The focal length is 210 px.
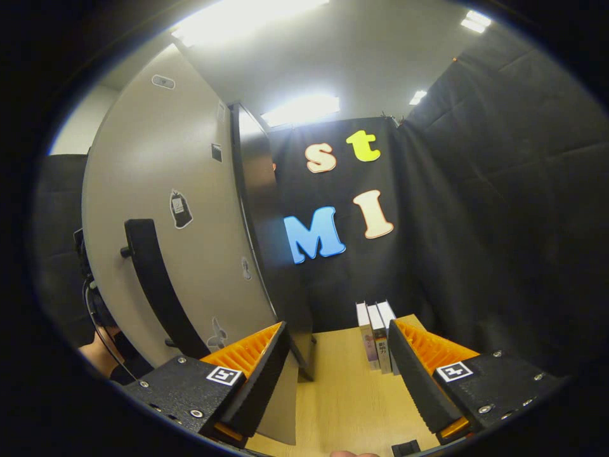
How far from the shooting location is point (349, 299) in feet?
3.054

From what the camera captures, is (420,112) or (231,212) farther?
(420,112)

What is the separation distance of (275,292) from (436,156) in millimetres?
999

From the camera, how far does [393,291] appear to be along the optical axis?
906mm

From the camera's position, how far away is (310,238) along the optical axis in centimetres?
102.2

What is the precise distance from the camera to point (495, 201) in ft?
1.540

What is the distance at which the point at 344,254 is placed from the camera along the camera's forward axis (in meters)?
0.990

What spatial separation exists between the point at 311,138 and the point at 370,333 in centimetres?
137.0

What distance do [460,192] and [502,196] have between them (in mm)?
247

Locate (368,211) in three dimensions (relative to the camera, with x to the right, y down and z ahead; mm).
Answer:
(337, -107, 1036)

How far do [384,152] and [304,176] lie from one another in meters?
0.545

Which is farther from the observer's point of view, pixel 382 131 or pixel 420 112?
pixel 382 131

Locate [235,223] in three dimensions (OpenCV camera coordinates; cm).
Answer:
(-14.3, -1.1, 39.8)

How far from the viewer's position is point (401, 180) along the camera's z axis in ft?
3.450

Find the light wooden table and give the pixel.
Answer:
(342,406)

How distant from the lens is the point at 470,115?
0.468 meters

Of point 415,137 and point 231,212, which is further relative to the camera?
point 415,137

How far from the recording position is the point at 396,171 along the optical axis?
1086mm
